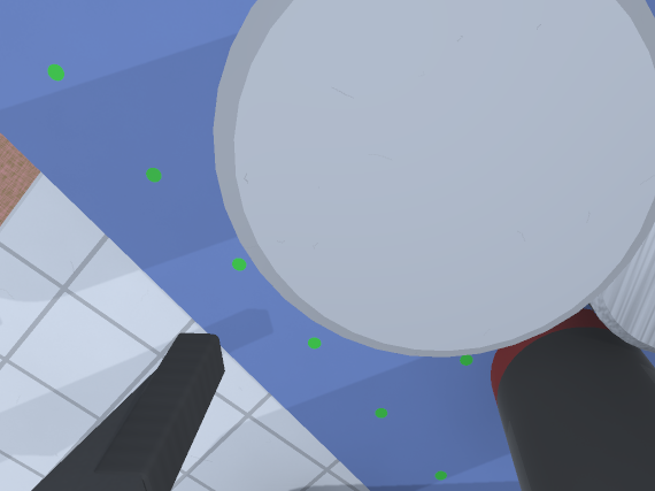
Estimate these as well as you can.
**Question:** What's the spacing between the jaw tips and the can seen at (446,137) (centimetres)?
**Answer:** 6.0

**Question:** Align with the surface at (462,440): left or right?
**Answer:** right

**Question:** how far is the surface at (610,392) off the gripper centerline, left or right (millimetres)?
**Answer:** right: 57

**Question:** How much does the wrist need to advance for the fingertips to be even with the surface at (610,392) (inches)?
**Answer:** 1.6

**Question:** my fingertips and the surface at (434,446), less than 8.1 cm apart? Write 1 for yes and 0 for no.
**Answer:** 0

